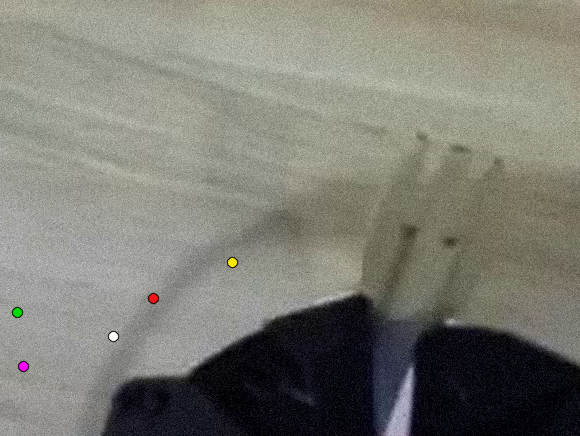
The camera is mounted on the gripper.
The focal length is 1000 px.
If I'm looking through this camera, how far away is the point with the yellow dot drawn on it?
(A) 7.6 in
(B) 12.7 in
(B) 12.7 in
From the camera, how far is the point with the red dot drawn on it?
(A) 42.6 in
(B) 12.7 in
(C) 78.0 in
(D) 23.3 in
(B) 12.7 in
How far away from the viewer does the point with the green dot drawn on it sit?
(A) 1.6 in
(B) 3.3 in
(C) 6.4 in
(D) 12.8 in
(D) 12.8 in
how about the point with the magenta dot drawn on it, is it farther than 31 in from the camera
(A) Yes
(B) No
(B) No
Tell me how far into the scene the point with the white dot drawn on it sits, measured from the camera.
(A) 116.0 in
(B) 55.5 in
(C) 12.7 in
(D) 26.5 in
(C) 12.7 in
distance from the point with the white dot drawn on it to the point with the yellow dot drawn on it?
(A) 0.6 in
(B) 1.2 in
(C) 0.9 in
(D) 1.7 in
(D) 1.7 in
